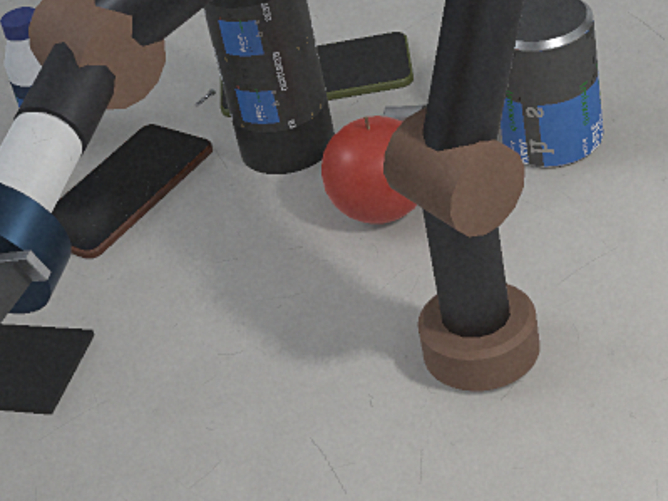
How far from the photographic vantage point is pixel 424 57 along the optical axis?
1.332m

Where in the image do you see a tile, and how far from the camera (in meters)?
[24,369], 1.105 meters

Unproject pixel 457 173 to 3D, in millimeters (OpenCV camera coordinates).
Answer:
(70, -44, 916)

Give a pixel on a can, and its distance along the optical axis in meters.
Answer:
[553,84], 1.137 meters

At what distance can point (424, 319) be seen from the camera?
103.2cm

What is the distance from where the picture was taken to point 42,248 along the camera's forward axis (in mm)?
822

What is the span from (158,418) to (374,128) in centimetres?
25.7

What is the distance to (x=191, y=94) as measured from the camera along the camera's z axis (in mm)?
1350

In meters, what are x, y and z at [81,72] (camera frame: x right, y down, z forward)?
(-0.141, -0.099, 0.892)

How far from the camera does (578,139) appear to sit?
3.842 ft

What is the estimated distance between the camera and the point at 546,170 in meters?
1.187

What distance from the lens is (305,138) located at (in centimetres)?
122.5

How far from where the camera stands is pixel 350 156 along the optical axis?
3.702 feet
